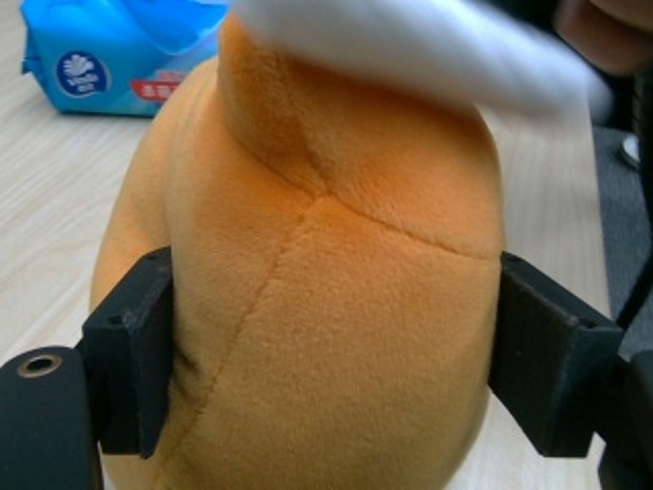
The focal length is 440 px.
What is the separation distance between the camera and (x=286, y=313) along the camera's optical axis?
0.225 feet

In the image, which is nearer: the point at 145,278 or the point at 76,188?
the point at 145,278

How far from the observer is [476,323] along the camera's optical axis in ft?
0.255

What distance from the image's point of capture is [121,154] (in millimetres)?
262

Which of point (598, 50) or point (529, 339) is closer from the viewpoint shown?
point (529, 339)

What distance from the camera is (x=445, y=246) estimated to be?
7.2cm

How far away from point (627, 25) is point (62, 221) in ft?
0.808

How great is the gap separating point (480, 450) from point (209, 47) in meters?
0.243

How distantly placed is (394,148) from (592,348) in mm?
45

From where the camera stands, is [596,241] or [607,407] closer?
[607,407]

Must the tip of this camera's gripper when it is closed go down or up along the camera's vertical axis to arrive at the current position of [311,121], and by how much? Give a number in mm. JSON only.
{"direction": "up", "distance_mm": 28}

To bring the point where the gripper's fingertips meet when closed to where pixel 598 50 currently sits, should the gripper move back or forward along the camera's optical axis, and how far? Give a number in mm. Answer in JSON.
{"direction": "forward", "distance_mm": 31}

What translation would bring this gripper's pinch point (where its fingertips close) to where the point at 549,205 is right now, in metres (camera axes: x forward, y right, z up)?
(0.142, 0.124, 0.030)

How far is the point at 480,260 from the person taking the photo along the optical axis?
0.251 ft

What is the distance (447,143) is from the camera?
8.8cm

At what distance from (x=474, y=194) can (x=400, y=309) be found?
24 millimetres

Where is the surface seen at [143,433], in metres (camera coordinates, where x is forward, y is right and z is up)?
(0.068, -0.029, -0.030)

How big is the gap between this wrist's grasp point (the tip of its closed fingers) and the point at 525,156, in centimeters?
22.2

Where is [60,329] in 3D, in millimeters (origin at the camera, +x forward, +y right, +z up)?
(178, -113, -36)

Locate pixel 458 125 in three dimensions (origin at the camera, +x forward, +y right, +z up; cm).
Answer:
(8.9, 2.6, 2.3)

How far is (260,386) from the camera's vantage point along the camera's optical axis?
2.77 inches

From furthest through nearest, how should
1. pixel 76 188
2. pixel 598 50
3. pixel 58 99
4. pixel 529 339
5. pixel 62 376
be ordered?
pixel 58 99 → pixel 76 188 → pixel 598 50 → pixel 529 339 → pixel 62 376

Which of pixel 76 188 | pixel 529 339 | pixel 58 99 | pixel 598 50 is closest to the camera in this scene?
pixel 529 339

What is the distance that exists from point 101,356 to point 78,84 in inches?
10.39

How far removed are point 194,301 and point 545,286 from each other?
0.204 feet

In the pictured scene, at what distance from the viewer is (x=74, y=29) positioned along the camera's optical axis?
0.249 metres

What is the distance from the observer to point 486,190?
79 millimetres
